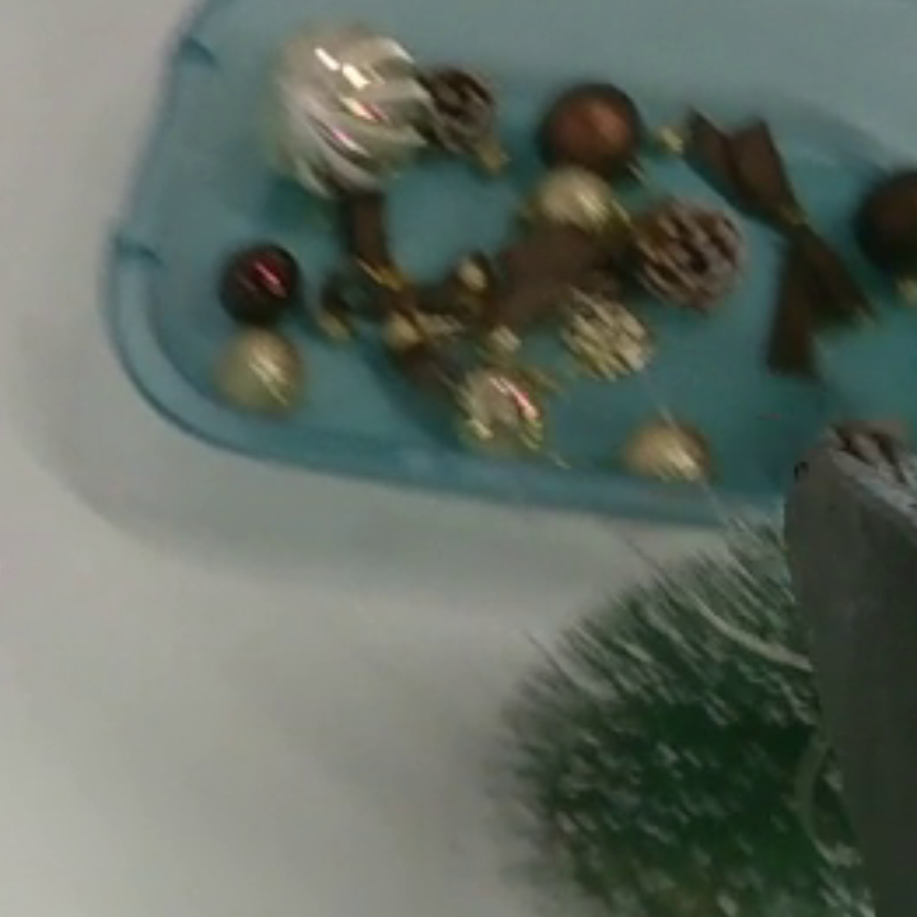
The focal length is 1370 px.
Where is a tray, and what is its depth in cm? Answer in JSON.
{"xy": [873, 78], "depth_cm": 60.0}
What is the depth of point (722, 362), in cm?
57.9
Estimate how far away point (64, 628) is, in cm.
53.2
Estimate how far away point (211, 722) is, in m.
0.512
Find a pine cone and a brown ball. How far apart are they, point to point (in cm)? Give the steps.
Pine cone: pixel (687, 239), depth ~ 56.8 cm
Brown ball: pixel (593, 131), depth ~ 59.1 cm
Offset across the image ~ 6.0 cm
Depth offset = 59.1 - 56.8 = 2.3 cm
Distance = sqrt(offset across the image**2 + depth offset**2) = sqrt(6.0**2 + 2.3**2) = 6.4 cm
